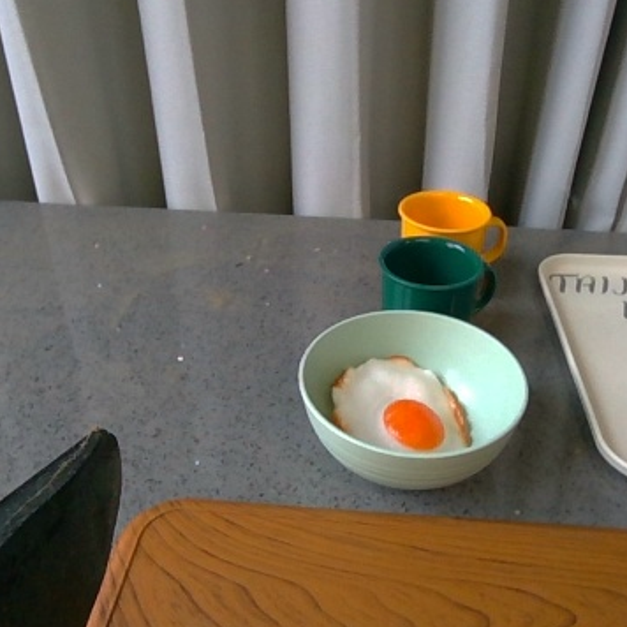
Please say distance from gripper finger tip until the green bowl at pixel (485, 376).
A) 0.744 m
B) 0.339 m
B
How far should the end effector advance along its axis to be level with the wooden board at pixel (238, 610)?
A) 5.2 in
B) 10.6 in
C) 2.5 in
A
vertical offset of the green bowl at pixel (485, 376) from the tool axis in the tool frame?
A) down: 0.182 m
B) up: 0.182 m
A
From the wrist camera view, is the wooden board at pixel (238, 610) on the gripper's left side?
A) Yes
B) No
A
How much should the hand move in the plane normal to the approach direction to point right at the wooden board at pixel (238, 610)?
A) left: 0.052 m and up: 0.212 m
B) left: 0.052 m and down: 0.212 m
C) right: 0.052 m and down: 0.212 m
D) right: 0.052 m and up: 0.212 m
B
